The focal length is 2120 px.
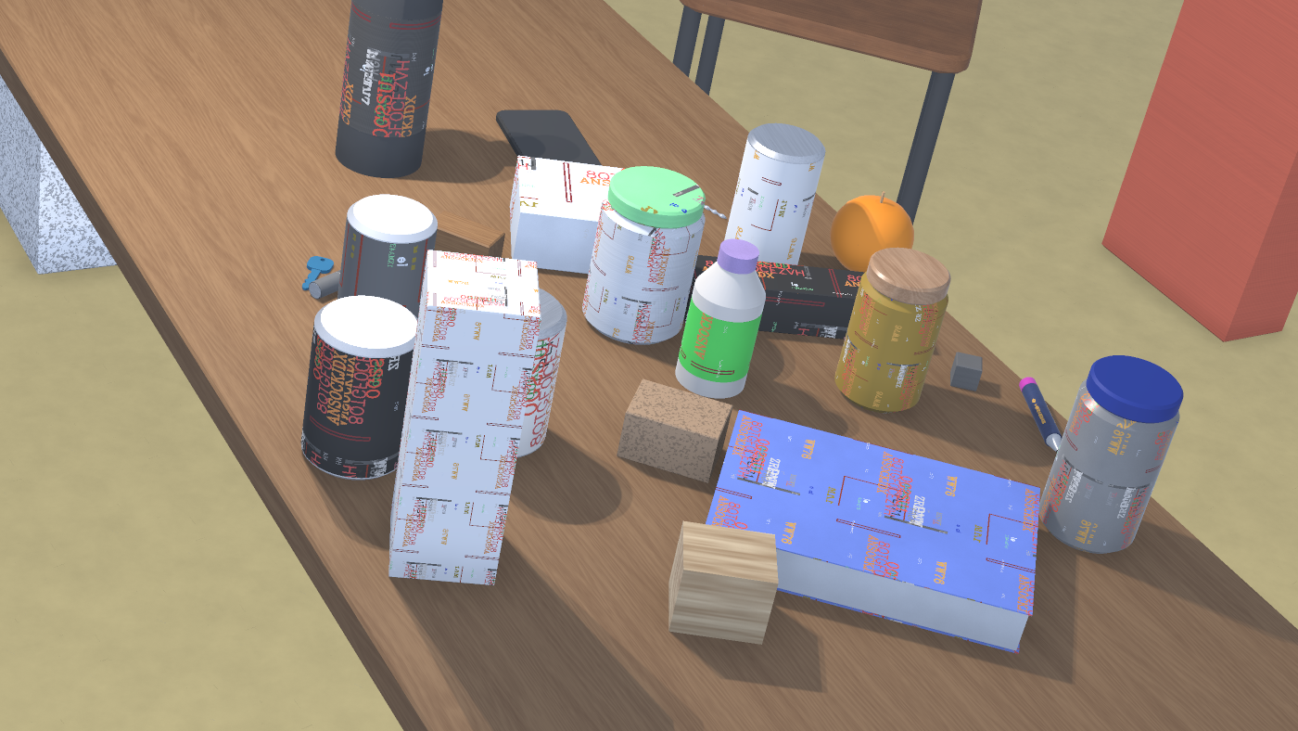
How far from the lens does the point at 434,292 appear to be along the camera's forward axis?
1.289 meters

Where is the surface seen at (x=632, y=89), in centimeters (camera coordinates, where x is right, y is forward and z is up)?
(-1.6, 207.1, 27.0)

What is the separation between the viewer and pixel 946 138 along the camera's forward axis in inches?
153.38

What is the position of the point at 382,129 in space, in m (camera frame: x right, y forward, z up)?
(-0.228, 1.808, 0.202)

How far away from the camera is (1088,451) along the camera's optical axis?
151.0cm

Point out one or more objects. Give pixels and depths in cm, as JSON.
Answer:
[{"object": "bottle", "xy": [722, 323], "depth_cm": 160.0}, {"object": "jar", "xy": [1111, 454], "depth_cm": 150.1}]

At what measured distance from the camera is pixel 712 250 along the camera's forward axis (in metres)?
1.830

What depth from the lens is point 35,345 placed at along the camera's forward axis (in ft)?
9.327

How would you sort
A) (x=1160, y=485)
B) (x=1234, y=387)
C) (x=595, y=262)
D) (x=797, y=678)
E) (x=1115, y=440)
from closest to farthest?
1. (x=797, y=678)
2. (x=1115, y=440)
3. (x=595, y=262)
4. (x=1160, y=485)
5. (x=1234, y=387)

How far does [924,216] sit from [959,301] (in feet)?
0.903

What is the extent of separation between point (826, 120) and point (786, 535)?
8.205 ft

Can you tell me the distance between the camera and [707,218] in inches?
73.93

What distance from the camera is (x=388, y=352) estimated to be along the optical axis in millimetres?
1414

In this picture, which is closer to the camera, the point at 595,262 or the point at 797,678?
the point at 797,678

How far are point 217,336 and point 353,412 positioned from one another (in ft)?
0.671

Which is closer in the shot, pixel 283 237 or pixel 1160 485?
pixel 283 237

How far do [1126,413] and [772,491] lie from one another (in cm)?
25.4

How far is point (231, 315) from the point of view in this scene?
63.51 inches
